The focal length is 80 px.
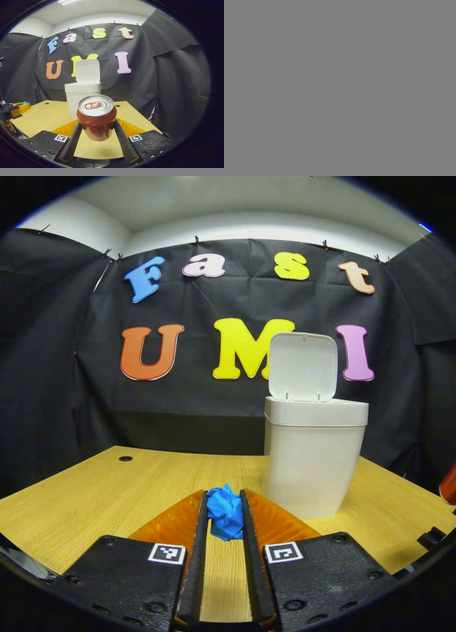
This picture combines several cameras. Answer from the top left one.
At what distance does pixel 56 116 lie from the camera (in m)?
0.41

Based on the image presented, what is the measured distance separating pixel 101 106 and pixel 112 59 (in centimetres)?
82.2

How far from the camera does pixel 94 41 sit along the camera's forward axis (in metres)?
0.84

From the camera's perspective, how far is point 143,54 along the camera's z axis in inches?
32.56

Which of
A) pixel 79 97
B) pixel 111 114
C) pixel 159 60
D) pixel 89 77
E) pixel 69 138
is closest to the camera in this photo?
pixel 69 138

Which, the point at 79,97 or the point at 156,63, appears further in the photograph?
the point at 156,63

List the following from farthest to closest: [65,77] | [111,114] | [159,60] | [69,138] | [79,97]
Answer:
1. [65,77]
2. [159,60]
3. [79,97]
4. [111,114]
5. [69,138]

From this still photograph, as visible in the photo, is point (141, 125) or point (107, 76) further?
point (107, 76)

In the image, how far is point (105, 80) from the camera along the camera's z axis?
0.84 m

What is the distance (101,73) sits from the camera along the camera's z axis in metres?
0.84

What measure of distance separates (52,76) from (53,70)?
97mm

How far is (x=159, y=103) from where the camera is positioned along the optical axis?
777 mm

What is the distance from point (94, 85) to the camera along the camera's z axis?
14.25 inches

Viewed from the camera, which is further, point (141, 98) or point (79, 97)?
point (141, 98)

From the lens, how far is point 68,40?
0.80 meters

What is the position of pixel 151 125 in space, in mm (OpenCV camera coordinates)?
(258, 274, 338)

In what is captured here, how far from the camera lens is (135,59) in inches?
32.92

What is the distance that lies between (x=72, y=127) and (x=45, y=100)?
109.1 centimetres

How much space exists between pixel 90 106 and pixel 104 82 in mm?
739

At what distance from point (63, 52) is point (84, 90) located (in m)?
0.88

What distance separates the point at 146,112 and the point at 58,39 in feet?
6.08

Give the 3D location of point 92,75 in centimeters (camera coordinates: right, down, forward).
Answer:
(-13.6, -7.1, 52.7)

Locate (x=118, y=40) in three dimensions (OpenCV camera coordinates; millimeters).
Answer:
(114, -657, 835)
